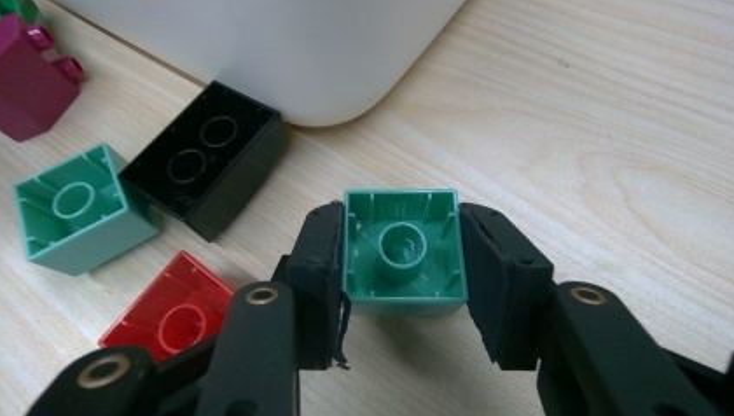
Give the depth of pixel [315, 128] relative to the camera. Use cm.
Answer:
15.5 cm
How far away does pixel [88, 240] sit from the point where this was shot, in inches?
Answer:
4.7 in
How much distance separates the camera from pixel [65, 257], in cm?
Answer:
11.9 cm
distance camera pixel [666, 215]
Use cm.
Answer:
12.9 cm
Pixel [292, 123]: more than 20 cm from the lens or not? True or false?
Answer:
False
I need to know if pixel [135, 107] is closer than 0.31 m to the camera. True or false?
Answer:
True
